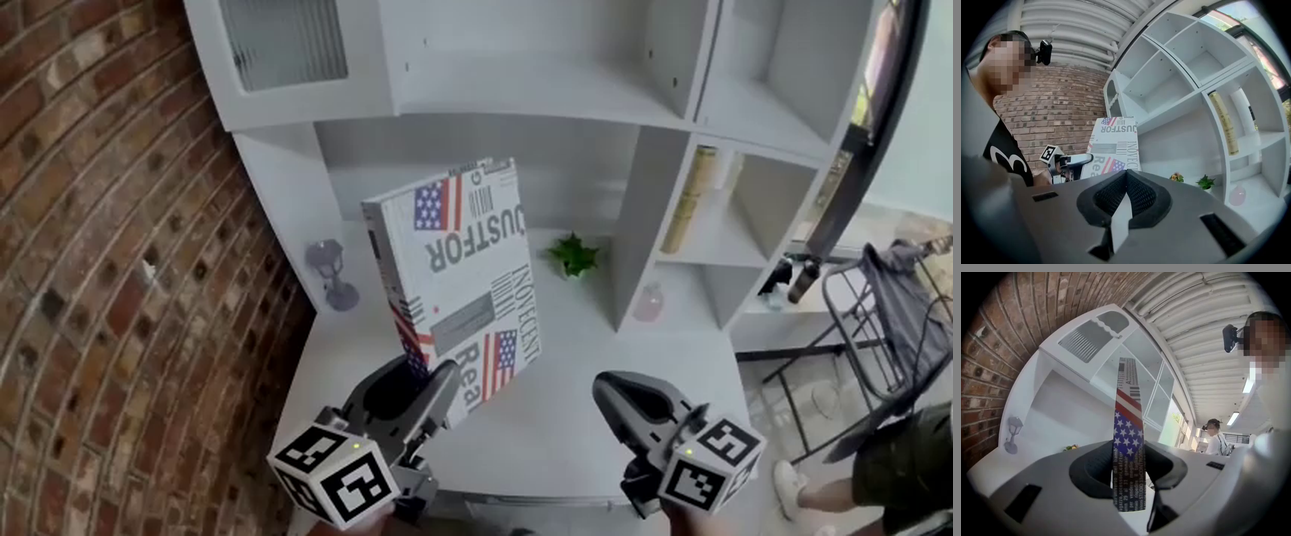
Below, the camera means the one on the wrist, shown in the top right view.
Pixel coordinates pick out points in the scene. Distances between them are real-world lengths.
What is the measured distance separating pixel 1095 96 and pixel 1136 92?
1.884ft

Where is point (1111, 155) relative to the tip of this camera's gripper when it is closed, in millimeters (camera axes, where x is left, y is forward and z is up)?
(40, 116, -20)

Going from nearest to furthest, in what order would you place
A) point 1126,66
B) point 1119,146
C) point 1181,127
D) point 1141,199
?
point 1141,199 < point 1119,146 < point 1181,127 < point 1126,66

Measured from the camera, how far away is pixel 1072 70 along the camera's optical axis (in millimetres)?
828

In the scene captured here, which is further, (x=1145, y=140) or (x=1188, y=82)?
(x=1145, y=140)

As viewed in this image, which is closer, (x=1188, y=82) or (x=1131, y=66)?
(x=1188, y=82)

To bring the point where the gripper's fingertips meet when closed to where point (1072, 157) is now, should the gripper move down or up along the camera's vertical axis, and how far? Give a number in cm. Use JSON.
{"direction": "down", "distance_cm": 2.4}

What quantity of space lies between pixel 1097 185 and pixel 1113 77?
826 mm

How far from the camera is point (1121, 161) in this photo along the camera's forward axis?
0.700ft

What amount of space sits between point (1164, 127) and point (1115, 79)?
0.60 m

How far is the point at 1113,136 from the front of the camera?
26.2 cm

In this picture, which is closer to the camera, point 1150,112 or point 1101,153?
point 1101,153

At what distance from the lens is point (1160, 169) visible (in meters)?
0.64

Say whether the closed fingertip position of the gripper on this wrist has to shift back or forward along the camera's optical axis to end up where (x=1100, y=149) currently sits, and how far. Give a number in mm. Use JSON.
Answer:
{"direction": "forward", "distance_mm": 129}

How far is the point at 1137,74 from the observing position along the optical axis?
445 mm

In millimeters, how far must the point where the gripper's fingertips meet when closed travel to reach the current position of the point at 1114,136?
161

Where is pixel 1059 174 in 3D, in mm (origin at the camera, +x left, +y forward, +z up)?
(194, 167, -126)

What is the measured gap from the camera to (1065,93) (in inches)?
27.26

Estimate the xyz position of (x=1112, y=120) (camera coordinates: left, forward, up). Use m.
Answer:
(0.055, 0.306, 0.045)

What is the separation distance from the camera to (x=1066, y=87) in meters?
0.71

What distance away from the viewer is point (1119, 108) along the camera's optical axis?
2.104ft

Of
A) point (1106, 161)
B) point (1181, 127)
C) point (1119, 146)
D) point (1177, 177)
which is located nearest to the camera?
point (1106, 161)

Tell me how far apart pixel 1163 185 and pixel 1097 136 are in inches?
9.77

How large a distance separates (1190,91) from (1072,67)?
4.870 feet

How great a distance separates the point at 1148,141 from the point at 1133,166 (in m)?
0.58

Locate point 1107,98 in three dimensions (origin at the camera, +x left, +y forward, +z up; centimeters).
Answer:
(19.9, 77.2, 34.2)

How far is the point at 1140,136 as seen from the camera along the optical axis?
2.704ft
